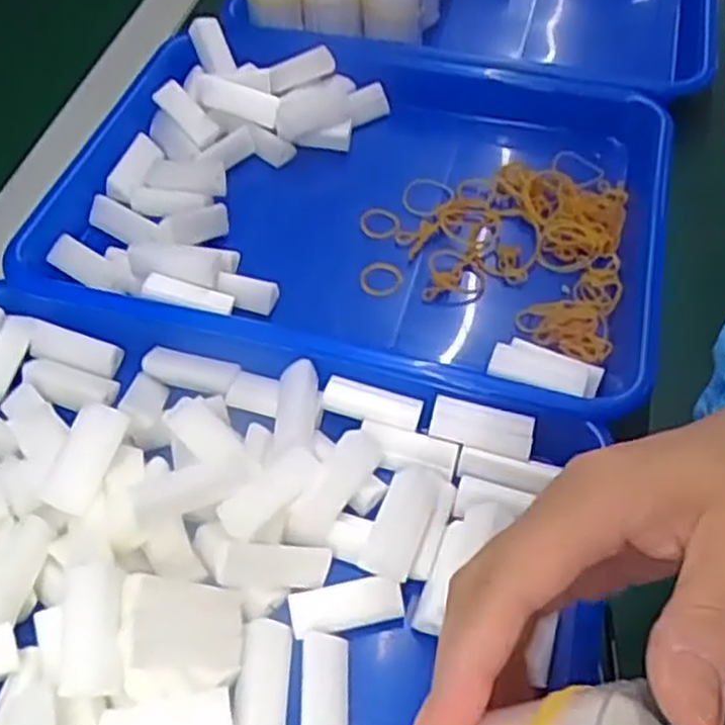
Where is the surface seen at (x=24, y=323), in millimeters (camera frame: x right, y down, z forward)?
(-171, -20, 396)

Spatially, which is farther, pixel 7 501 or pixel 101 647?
pixel 7 501

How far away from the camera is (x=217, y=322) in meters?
0.383

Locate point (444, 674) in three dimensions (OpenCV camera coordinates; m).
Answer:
(0.022, 0.085, 0.217)

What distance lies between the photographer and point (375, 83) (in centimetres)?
51.5

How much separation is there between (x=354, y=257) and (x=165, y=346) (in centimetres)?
11.9

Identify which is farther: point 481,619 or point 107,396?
point 107,396

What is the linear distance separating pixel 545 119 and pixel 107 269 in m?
0.289

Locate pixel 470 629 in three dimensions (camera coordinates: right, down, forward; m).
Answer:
(0.029, 0.072, 0.216)

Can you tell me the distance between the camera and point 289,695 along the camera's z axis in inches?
12.06

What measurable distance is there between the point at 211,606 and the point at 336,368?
12.3cm

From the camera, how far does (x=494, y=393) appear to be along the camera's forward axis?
14.29 inches

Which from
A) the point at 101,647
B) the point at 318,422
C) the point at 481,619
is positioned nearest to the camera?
the point at 481,619

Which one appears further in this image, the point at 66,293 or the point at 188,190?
the point at 188,190

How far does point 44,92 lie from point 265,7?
1087 mm

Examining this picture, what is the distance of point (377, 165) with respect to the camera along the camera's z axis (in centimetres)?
50.9

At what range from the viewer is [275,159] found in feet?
1.606

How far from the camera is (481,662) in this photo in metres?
0.214

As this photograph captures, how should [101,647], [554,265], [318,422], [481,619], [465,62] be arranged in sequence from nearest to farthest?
[481,619] → [101,647] → [318,422] → [554,265] → [465,62]

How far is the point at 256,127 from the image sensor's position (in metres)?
0.477

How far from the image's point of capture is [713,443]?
239 millimetres

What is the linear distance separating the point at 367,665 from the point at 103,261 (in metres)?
0.244

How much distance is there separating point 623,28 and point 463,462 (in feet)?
1.542
